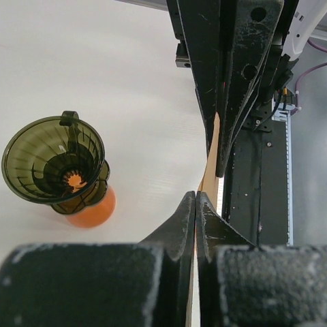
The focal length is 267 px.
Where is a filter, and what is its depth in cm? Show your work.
Position in the image: (54, 160)
Opposite edges: (39, 119), (71, 213)
Size in the image = √((71 − 39)² + (213 − 119)²) = 99 px
Actual size ≈ 12.2 cm
Distance from the camera = focal length × actual size ÷ size in the image = 267 × 12.2 ÷ 99 = 32.9 cm
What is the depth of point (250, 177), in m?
0.54
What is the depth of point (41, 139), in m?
0.32
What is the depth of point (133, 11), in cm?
68.7
